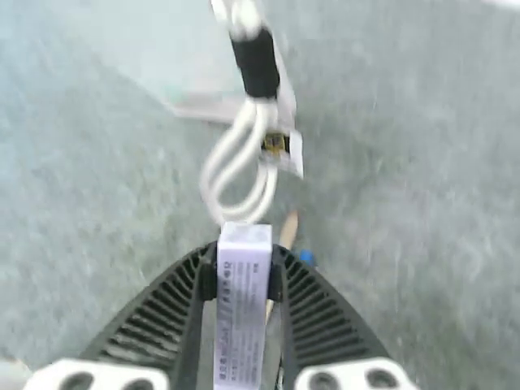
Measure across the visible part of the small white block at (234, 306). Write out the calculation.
Physical span ≈ 1.6 cm
Edges: (217, 305), (265, 308)
Span in pixels = sqrt((265 - 217)^2 + (308 - 305)^2) = 48 px
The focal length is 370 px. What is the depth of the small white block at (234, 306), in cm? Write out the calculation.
Depth = focal length * physical span / span in pixels = 370 * 1.6 / 48 = 12.3 cm
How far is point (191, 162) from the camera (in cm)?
34.0
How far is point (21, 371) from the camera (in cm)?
26.6
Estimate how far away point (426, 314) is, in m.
0.24
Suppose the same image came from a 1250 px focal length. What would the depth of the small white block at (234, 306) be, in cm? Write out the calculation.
Depth = focal length * physical span / span in pixels = 1250 * 1.6 / 48 = 41.7 cm
